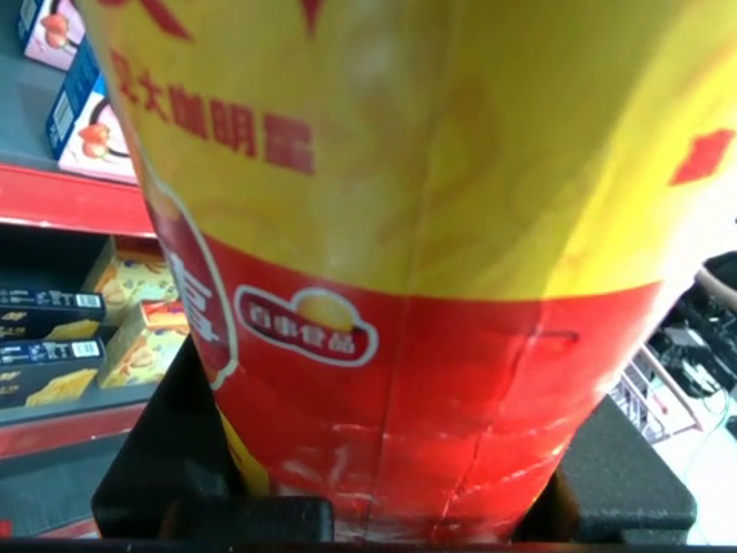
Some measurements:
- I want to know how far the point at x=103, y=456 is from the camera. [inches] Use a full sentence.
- The distance between the lens and the point at x=103, y=456 is 37.4 inches.
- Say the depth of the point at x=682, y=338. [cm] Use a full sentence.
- Relative to the camera, the point at x=682, y=338 sits at a depth of 194.9 centimetres.
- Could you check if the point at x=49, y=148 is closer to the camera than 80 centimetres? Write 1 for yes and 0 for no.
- 1
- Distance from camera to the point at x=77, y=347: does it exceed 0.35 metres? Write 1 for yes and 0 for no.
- 1
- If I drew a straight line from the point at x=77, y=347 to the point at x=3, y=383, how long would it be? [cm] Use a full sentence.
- The actual distance between the point at x=77, y=347 and the point at x=3, y=383 is close to 8.2 centimetres.
